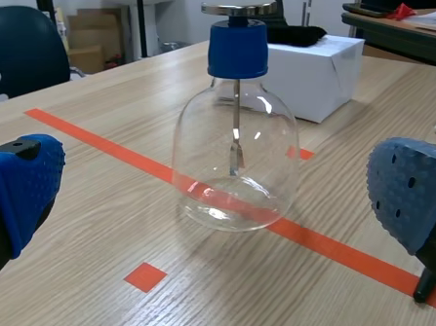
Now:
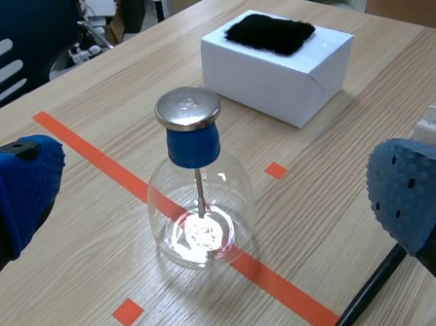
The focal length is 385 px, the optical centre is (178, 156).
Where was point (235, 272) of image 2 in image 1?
[278, 237]
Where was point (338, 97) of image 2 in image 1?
[351, 104]
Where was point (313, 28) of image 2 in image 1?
[324, 32]
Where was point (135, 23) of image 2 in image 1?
hidden
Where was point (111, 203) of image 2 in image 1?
[117, 178]
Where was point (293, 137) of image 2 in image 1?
[313, 129]
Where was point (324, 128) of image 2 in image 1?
[343, 124]
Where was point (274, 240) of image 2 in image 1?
[316, 208]
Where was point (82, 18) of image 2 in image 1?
hidden
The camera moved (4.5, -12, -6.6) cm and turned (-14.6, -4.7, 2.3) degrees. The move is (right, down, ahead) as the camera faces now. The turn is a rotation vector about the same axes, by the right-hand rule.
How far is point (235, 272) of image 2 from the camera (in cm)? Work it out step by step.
In image 1: (278, 237)
Lens distortion: small
Corrected for the turn = (278, 237) rotated by (14.6, 4.7, -2.3) degrees = (312, 134)
Parallax in y = 134 - 272 = -138 px
Pixels from centre = 134 - 156 = -22 px
Depth = (focal length · move down - pixels from centre · move ahead) / parallax = (385 · (-12) - (-22) · (-6.6)) / (-138) = (-4620 - 145.2) / (-138) = -4765.2 / (-138) = 34.5 cm
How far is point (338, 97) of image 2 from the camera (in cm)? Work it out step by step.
In image 1: (351, 104)
Lens distortion: small
Corrected for the turn = (351, 104) rotated by (14.6, 4.7, -2.3) degrees = (401, -15)
Parallax in y = -15 - 97 = -112 px
Pixels from centre = -15 - 156 = -171 px
Depth = (focal length · move down - pixels from centre · move ahead) / parallax = (385 · (-12) - (-171) · (-6.6)) / (-112) = (-4620 - 1128.6) / (-112) = -5748.6 / (-112) = 51.3 cm
